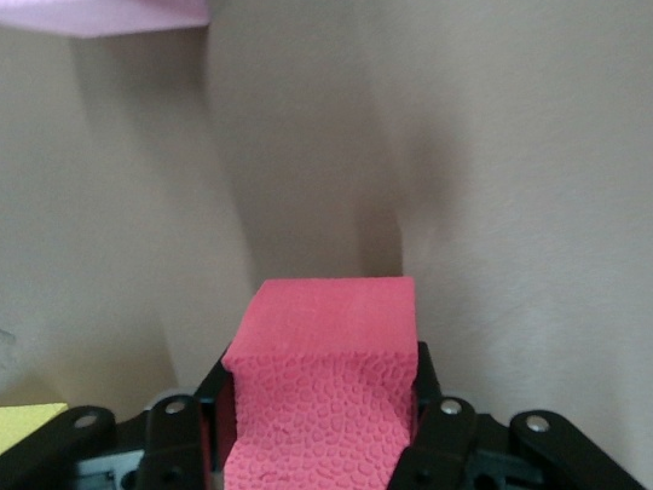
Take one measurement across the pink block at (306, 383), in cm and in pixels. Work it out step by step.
Real size ≈ 4.7 cm
Opposite edges: (235, 383), (411, 383)
Apparent size = 411 − 235 = 176 px
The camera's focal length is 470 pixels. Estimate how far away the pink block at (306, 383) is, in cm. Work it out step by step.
Distance = focal length × real size / apparent size = 470 × 4.7 / 176 = 12.6 cm
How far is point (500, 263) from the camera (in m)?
0.203
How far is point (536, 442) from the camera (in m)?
0.093
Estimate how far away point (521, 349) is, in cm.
21.0
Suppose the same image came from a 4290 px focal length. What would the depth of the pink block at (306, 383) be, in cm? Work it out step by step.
Distance = focal length × real size / apparent size = 4290 × 4.7 / 176 = 114.6 cm
